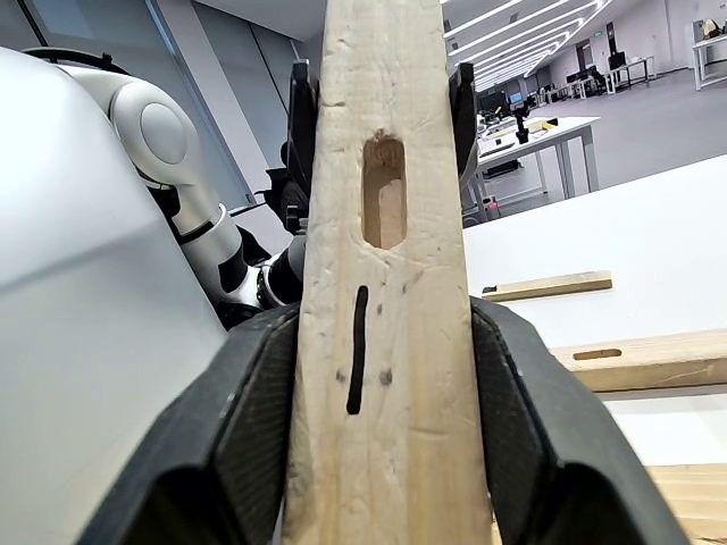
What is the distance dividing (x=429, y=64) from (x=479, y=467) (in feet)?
0.361

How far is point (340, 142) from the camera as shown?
3.84 inches

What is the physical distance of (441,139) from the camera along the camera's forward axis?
0.095 meters

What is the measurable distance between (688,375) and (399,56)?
0.842 feet

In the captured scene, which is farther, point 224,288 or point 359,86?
point 224,288

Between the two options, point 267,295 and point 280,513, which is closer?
point 280,513

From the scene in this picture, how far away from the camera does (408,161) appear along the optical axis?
0.094 m

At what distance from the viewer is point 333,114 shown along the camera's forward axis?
101mm

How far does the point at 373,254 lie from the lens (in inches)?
3.36

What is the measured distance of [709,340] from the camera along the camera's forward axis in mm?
230

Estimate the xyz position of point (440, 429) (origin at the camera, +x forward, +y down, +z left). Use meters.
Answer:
(0.072, 0.029, -0.013)

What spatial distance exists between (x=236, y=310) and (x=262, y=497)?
1.058ft

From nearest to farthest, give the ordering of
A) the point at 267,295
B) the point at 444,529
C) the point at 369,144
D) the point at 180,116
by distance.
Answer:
the point at 444,529 < the point at 369,144 < the point at 180,116 < the point at 267,295

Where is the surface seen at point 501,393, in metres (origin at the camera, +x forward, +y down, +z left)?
(0.063, 0.019, -0.023)

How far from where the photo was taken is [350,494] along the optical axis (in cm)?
6.8

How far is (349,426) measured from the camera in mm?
72

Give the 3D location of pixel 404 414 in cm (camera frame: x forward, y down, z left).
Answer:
(7.2, 2.7, -0.6)

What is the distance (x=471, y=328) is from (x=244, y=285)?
0.322 metres

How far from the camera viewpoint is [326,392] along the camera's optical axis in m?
0.074

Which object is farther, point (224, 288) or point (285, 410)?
point (224, 288)

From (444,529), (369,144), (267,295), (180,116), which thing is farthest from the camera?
(267,295)
